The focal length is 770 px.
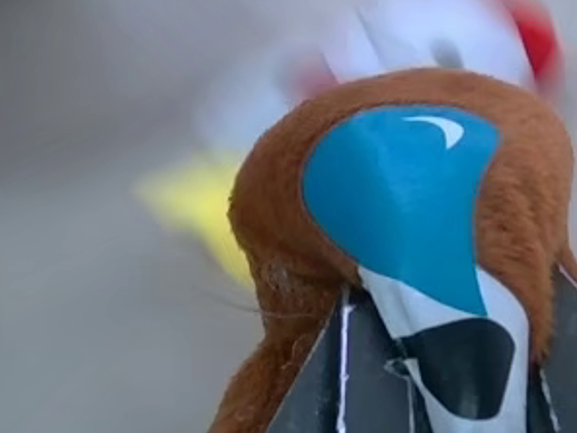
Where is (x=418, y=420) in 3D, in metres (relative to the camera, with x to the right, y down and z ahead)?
(0.011, 0.017, 0.064)

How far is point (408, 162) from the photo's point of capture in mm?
82

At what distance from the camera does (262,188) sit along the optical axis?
97mm

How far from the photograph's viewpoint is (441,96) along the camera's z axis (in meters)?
0.095

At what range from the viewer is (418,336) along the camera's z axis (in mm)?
68

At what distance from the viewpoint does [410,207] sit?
0.251ft

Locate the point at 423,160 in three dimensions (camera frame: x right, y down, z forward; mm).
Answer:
(15, -6, 82)

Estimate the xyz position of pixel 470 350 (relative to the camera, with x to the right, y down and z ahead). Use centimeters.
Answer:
(1.6, 1.2, 6.6)

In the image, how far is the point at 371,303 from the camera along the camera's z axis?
0.077m

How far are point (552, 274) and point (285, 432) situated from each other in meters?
0.031

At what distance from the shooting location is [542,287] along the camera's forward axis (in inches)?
2.79

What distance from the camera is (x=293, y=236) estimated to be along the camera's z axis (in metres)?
0.091

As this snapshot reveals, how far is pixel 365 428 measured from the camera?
0.063 m

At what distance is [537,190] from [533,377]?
0.022 meters
